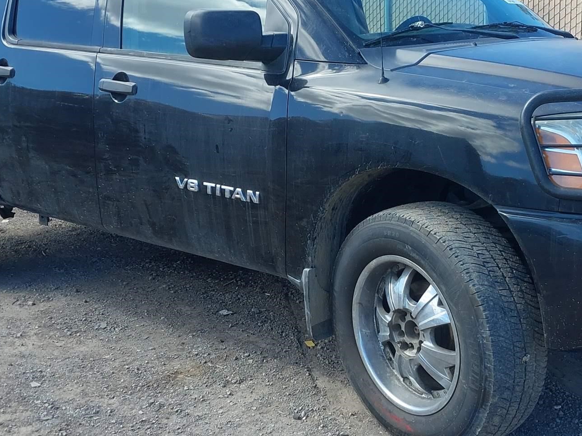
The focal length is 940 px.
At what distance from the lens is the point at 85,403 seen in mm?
3958

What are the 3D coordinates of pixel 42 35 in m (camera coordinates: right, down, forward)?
(-1.26, -0.93, 4.79)

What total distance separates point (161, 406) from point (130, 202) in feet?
3.20

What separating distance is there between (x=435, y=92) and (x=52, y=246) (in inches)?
156

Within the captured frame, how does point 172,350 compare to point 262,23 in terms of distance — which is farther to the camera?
point 172,350

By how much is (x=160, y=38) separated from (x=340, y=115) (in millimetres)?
1169

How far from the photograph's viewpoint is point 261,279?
554cm

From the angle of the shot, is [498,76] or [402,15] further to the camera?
[402,15]

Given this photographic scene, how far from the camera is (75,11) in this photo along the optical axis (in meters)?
4.63

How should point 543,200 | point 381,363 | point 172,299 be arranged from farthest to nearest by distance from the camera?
point 172,299 > point 381,363 > point 543,200

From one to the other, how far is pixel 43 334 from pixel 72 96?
1.22 meters

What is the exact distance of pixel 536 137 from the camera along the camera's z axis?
115 inches

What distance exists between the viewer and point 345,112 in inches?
134

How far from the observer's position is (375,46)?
3.62 metres

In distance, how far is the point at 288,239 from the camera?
373 cm

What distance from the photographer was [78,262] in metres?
6.07

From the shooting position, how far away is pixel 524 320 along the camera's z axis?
3.03m

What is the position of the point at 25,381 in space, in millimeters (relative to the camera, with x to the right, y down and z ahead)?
(-1156, 712, 4200)

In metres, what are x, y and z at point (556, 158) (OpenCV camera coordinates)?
(0.84, -0.19, 2.92)

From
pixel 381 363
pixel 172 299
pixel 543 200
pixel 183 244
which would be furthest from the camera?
pixel 172 299

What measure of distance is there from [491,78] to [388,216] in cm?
60

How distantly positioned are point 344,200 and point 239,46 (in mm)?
702

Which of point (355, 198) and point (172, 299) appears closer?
point (355, 198)
